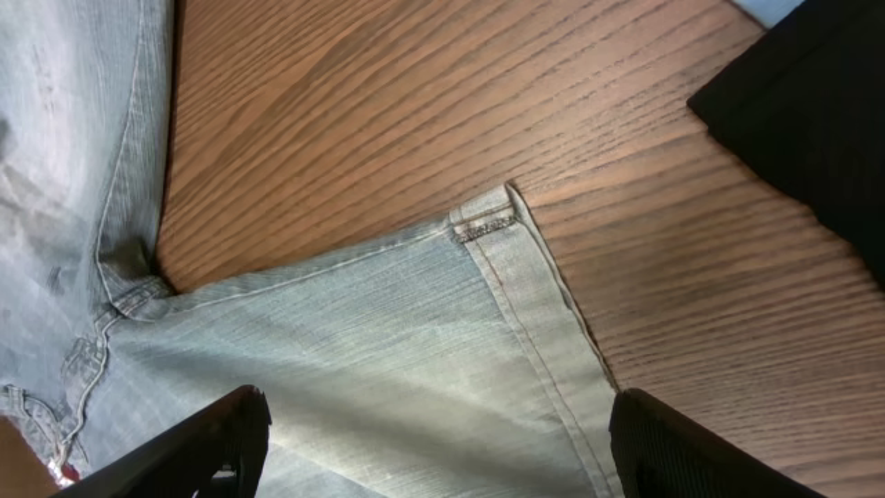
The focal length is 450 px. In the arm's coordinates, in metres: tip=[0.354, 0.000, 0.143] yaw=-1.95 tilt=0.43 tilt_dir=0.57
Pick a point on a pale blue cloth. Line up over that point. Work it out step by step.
Pale blue cloth: pixel (410, 345)
Going straight down, the gripper lands at: (541, 263)
Error right in the picture ≈ -0.077 m
Error up in the picture ≈ -0.058 m
Picture right, in the arm's axes = (cos(yaw), sin(yaw)) = (cos(-1.95), sin(-1.95)) = (-0.370, -0.929)
Picture up, in the arm's axes = (-sin(yaw), cos(yaw)) = (0.929, -0.370)
Move = error right × picture right + error up × picture up = -0.077 × (-0.370, -0.929) + (-0.058) × (0.929, -0.370) = (-0.025, 0.093) m
New position = tip + move = (0.354, 0.000) + (-0.025, 0.093) = (0.329, 0.093) m
Length of the move = √((-0.025)² + 0.093²) = 0.096 m
Already lined up (within 0.02 m)? 0.096 ≥ 0.02, so no
